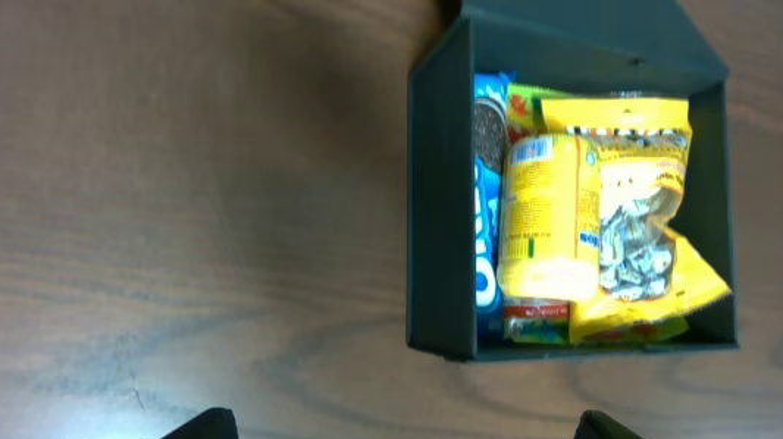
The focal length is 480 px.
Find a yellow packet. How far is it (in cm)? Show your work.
Location: (657, 281)
Edges: (623, 99), (650, 322)
Size in the image = sqrt((650 - 623)^2 + (322 - 99)^2) = 225 px
True size: about 15.0 cm
Distance = focal length * true size / size in the image = 480 * 15.0 / 225 = 32.0 cm
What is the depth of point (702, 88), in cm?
32.9
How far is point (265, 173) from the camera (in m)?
0.283
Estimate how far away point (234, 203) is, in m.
0.276
